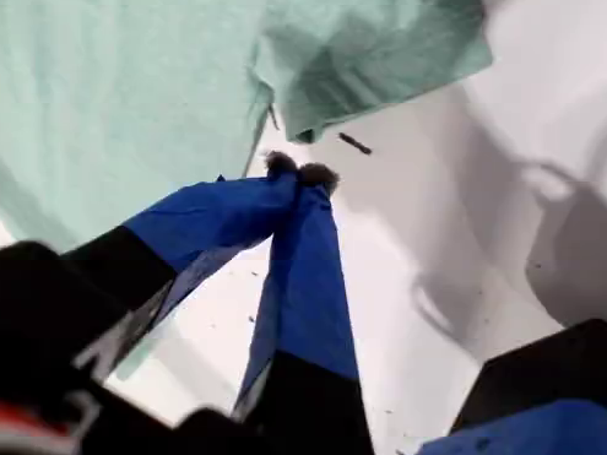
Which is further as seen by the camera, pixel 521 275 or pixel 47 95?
pixel 47 95

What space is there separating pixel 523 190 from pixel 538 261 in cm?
2.8

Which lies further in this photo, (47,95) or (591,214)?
(47,95)

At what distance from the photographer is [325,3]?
0.752 ft

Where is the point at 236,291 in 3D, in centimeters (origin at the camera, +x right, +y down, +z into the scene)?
(-3.5, 3.3, 31.2)

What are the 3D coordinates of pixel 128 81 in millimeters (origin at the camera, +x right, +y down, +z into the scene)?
(-86, -72, 293)

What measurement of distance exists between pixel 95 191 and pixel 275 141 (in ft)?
0.42

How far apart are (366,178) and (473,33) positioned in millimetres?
69

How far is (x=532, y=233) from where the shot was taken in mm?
223

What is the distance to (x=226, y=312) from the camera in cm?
31.9

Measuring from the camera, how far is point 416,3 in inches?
8.40

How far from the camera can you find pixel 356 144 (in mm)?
244

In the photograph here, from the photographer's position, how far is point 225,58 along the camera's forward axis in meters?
0.26

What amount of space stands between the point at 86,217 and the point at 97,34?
10.7 cm

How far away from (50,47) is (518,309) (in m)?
0.26

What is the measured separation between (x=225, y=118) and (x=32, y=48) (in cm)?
12.9

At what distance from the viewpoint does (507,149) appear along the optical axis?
0.711 feet

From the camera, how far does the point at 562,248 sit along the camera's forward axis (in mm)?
220

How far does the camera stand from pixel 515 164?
217mm

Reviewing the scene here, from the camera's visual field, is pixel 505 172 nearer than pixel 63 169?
Yes

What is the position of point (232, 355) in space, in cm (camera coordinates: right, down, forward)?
(-3.9, 7.0, 32.7)
